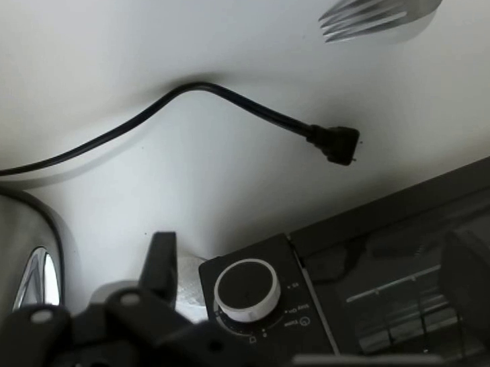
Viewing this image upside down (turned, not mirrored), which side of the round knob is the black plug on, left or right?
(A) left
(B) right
A
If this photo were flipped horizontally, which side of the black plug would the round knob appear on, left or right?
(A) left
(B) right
B
